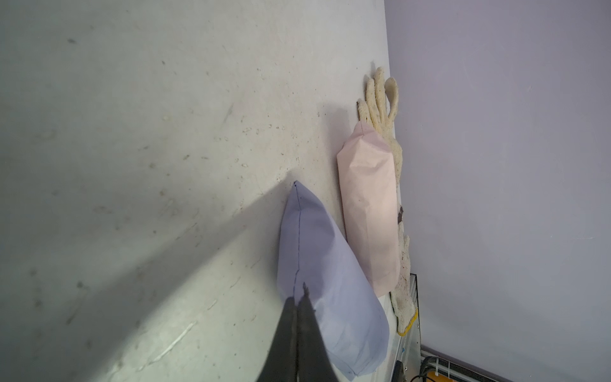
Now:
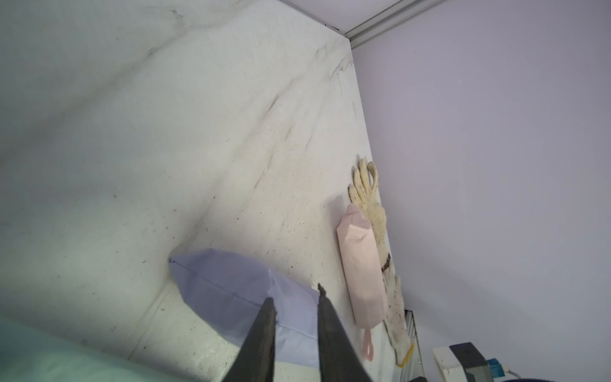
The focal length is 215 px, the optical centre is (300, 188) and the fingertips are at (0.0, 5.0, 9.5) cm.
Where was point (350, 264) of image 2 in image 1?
[354, 208]
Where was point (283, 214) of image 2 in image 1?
[232, 93]
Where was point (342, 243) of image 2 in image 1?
[345, 175]
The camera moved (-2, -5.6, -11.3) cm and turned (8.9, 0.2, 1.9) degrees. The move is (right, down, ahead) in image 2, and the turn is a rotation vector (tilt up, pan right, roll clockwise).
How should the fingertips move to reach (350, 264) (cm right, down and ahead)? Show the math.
In image 1: (354, 208)
Lens distortion: small, but non-square pixels can throw off triangulation
Estimated depth ≈ 31.2 cm
Right of the camera ≈ 7.2 cm
Down from the camera ≈ 10.4 cm
Offset = (right, down, depth) − fingertips = (7.2, 10.4, 31.2) − (0.0, 5.0, 9.5) = (7.2, 5.4, 21.7) cm
Between the fingers? no
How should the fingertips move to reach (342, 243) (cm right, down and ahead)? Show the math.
In image 1: (345, 175)
Lens distortion: small, but non-square pixels can throw off triangulation
Estimated depth ≈ 30.6 cm
Right of the camera ≈ 6.0 cm
Down from the camera ≈ 7.4 cm
Offset = (right, down, depth) − fingertips = (6.0, 7.4, 30.6) − (0.0, 5.0, 9.5) = (6.0, 2.4, 21.1) cm
Between the fingers? no
